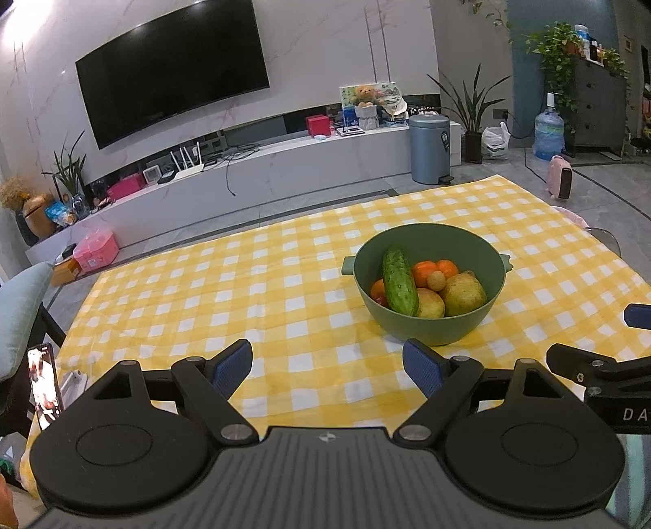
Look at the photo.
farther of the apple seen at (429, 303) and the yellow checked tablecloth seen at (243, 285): The yellow checked tablecloth.
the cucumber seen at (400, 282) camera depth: 32.7 centimetres.
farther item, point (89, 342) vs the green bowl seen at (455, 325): Point (89, 342).
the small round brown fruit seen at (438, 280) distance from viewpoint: 36.3 centimetres.
